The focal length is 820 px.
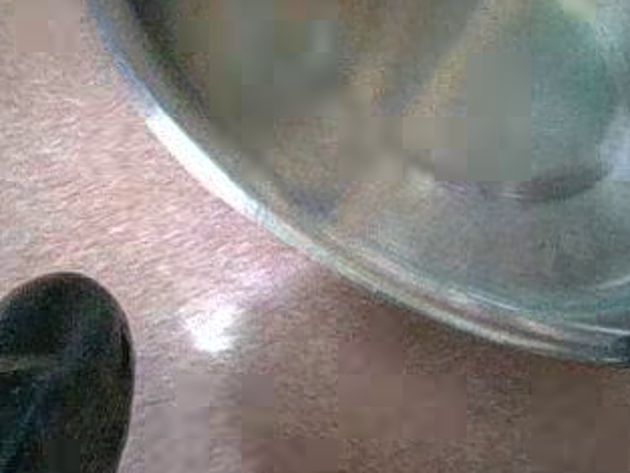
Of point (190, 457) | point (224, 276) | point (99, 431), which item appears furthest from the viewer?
point (224, 276)

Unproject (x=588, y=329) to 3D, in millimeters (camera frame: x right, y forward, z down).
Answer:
(35, 102, 12)

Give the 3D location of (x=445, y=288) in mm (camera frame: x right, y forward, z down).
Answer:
(16, 101, 7)

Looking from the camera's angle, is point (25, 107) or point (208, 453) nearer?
point (208, 453)

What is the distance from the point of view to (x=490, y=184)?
153 millimetres

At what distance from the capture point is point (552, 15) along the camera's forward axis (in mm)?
181

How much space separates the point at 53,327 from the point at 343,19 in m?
0.101

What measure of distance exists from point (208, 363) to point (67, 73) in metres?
0.067

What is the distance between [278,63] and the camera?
0.157m

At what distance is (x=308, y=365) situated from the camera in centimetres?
13.2

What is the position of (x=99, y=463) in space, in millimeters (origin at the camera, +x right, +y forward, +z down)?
(-22, 83, 23)

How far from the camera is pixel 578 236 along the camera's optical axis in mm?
151

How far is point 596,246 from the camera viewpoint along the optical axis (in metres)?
0.151

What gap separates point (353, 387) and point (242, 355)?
0.061 feet

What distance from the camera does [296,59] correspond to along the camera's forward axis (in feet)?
0.517

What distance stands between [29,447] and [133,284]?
2.69 inches

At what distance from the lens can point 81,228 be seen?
0.139 m

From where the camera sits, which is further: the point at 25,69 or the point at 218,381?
the point at 25,69

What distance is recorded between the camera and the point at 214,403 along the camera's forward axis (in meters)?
0.124

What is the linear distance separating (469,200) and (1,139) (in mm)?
85

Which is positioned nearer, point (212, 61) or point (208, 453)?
point (208, 453)

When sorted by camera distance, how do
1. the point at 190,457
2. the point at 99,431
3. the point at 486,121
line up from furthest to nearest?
the point at 486,121 → the point at 190,457 → the point at 99,431

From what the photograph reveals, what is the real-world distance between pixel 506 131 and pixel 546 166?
0.42 inches
